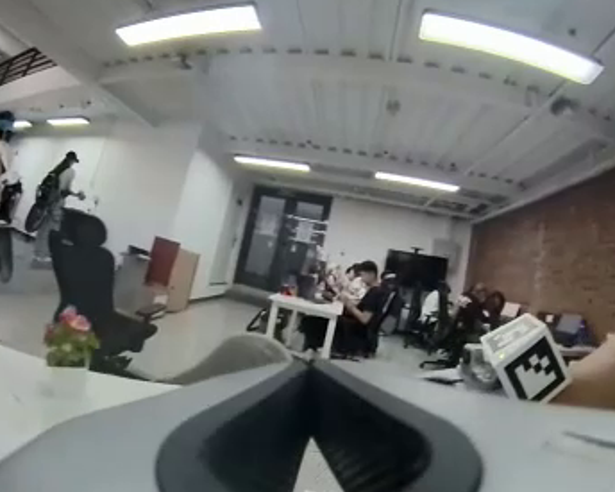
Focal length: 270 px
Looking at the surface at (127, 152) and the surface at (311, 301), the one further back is the surface at (127, 152).
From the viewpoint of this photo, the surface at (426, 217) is four hundred eighty-three centimetres away.
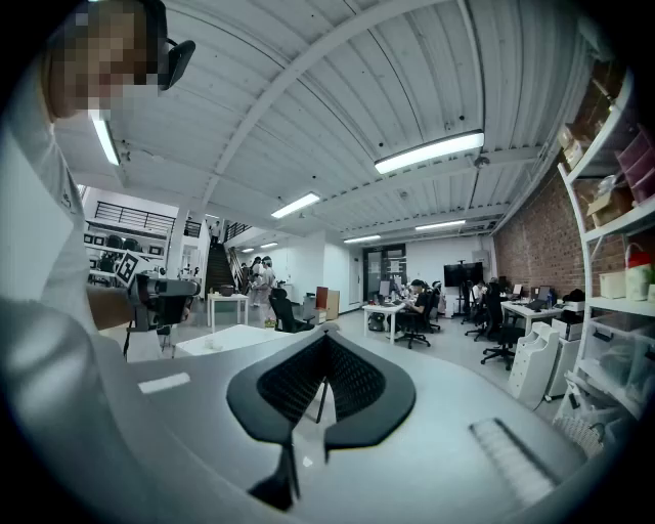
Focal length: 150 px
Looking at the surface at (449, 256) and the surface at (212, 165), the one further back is the surface at (449, 256).
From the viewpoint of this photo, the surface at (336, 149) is one hundred eighty-three centimetres away.
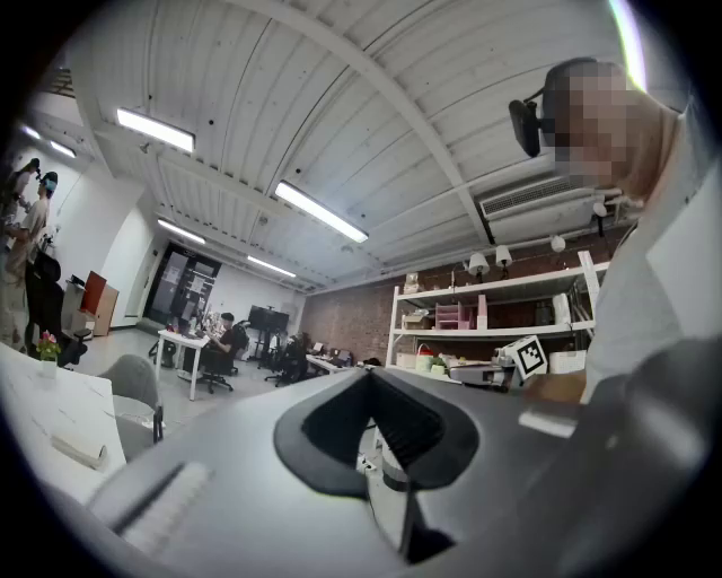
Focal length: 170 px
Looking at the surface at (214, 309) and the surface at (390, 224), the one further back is the surface at (214, 309).
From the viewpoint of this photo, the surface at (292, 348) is three hundred forty-eight centimetres away.
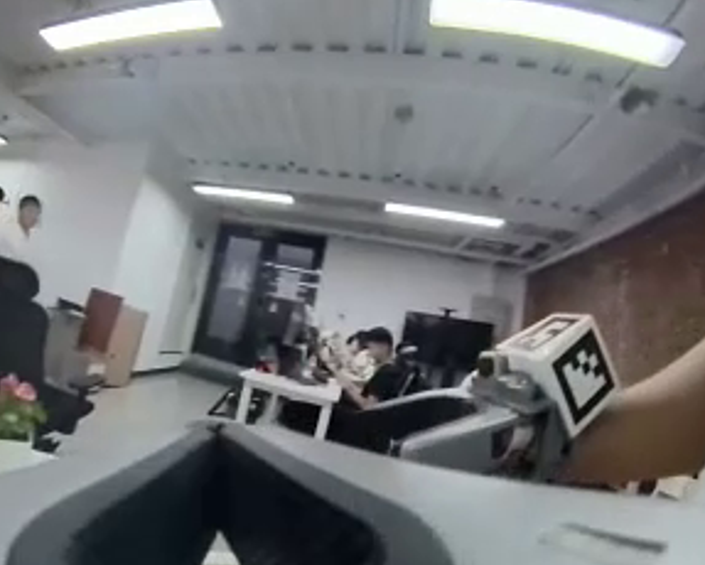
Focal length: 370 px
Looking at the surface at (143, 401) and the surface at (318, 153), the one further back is the surface at (318, 153).
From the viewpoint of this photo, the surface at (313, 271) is four hundred eighty-two centimetres away.
